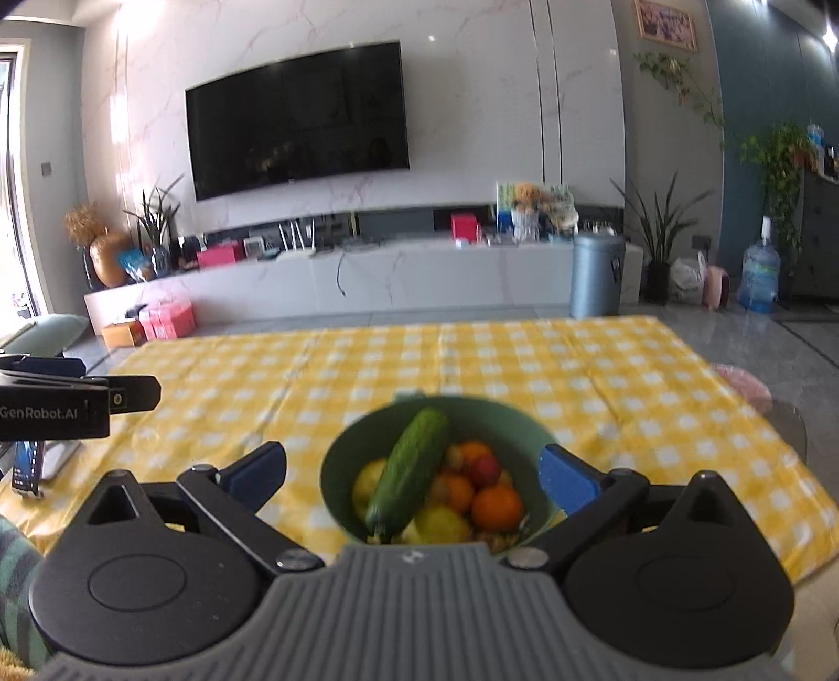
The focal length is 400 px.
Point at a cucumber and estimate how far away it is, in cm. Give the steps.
Pixel: (412, 467)
Edges: (383, 466), (429, 487)
Size in the image = √((429 − 383)² + (487 − 466)²) = 51 px
Physical size ≈ 3.8 cm
Distance = focal length × physical size ÷ size in the image = 400 × 3.8 ÷ 51 = 29.8 cm
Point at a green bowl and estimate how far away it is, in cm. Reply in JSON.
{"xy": [504, 419], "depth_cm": 36.8}
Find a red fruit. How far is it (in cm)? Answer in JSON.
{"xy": [485, 469], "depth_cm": 33.2}
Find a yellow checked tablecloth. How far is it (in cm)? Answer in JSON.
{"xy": [367, 377], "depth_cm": 58.9}
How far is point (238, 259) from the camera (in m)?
2.040
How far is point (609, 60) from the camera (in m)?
1.512
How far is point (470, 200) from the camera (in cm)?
194.9
